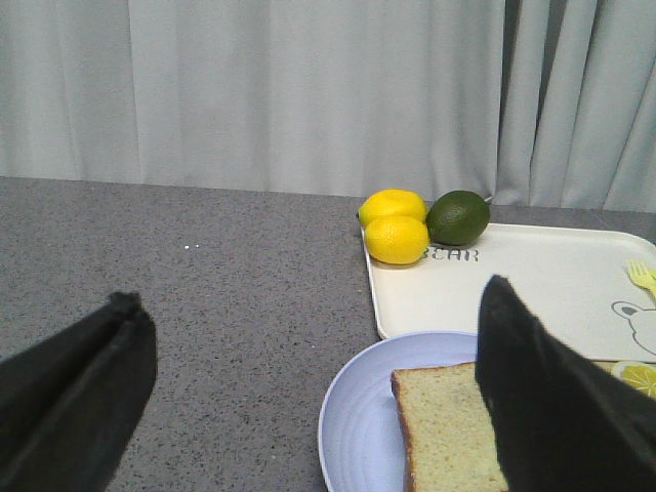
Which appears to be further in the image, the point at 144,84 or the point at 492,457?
the point at 144,84

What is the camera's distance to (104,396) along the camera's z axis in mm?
80

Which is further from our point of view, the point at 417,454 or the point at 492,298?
the point at 417,454

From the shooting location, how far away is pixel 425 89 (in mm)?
697

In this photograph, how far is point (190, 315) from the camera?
0.471 m

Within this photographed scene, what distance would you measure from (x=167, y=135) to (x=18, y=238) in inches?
8.99

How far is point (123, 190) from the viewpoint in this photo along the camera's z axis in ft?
2.348

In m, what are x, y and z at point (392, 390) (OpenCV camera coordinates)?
(0.046, 0.120, 0.364)

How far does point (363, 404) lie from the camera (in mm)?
375

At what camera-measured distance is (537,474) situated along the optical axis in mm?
85

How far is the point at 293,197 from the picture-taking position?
0.742 meters

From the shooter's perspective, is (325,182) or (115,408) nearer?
(115,408)

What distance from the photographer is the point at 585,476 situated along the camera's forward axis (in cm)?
7.3

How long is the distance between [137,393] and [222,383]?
32.2 cm

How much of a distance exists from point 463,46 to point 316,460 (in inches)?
21.56

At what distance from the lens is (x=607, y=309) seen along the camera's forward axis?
531mm

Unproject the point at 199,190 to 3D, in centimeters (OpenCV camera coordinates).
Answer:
(-19.0, -4.8, 73.7)

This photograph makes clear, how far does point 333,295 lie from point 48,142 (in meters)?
0.476

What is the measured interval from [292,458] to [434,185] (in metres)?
0.518

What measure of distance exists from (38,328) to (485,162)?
1.959ft

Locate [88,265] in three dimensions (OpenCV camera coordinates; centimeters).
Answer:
(-25.3, 4.5, 53.3)

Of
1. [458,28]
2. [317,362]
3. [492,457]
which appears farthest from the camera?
[458,28]

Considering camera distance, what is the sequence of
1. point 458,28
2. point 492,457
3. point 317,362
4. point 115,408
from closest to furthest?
point 115,408 → point 492,457 → point 317,362 → point 458,28
